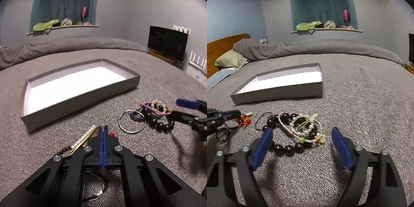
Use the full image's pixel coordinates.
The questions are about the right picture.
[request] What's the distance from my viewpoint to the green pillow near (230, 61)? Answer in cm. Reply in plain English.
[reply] Estimated at 78.7 centimetres.
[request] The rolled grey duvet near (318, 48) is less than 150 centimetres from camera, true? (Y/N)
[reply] Y
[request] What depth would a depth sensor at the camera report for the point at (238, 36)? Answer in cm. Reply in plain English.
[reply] 102.3 centimetres.
